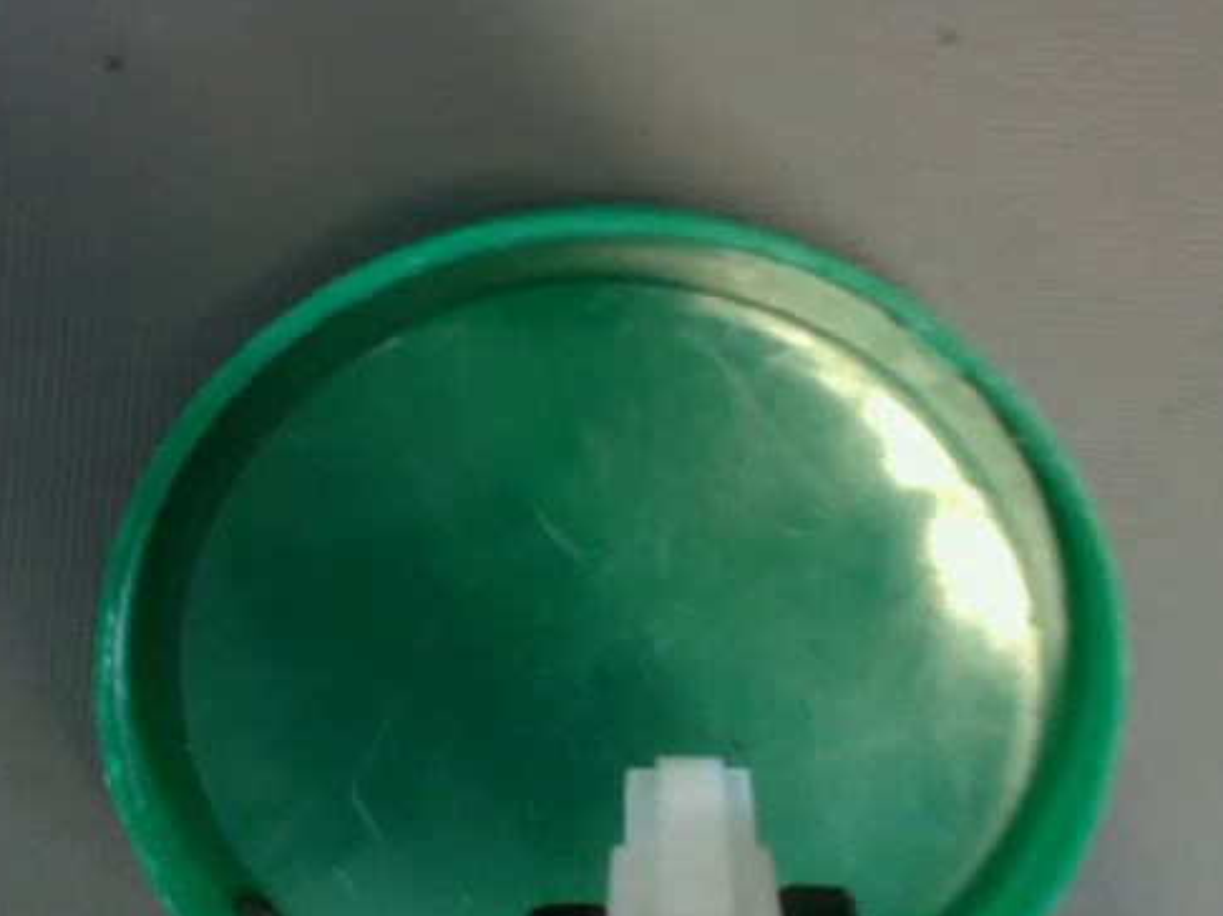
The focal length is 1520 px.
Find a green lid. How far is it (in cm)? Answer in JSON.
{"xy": [572, 497], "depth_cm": 12.6}
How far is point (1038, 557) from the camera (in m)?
0.132
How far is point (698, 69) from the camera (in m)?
0.117
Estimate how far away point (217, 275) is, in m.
0.119
